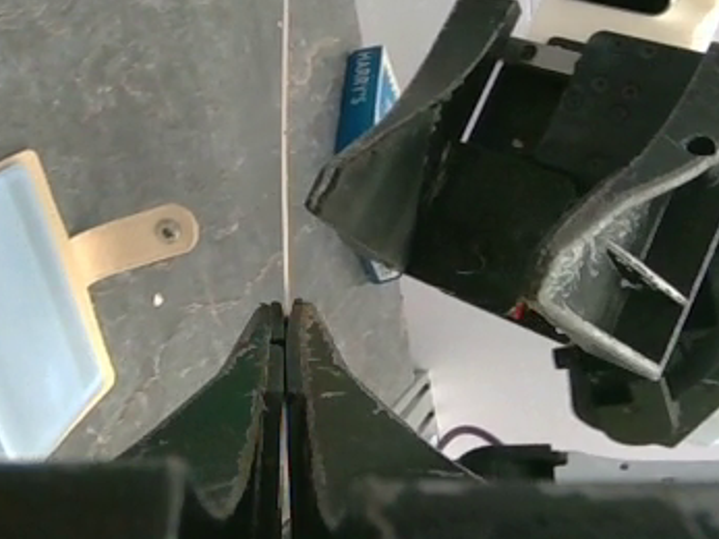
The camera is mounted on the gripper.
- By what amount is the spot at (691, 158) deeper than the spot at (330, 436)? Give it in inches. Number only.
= 5.4
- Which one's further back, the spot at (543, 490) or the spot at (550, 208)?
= spot at (550, 208)
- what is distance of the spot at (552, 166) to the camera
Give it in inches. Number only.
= 10.6
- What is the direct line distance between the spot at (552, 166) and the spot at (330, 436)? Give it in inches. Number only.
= 7.8
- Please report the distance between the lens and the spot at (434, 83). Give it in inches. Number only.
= 10.2
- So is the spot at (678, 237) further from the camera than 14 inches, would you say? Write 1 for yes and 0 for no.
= 0
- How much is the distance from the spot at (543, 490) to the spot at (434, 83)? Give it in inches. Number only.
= 9.2
